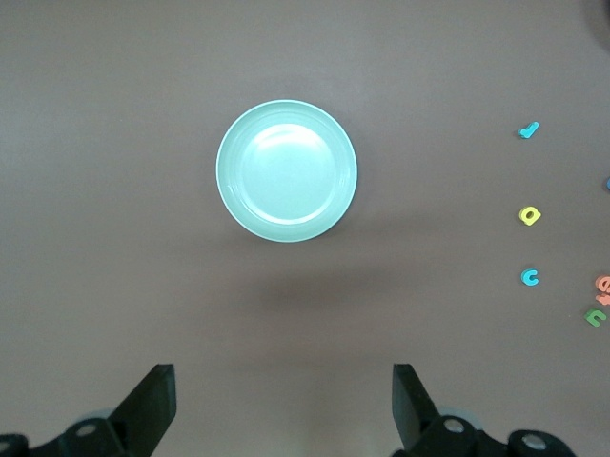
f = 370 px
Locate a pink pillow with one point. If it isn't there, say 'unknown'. unknown
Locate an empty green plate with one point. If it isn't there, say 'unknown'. 286,171
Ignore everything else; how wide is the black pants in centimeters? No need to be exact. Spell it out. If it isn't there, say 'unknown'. unknown
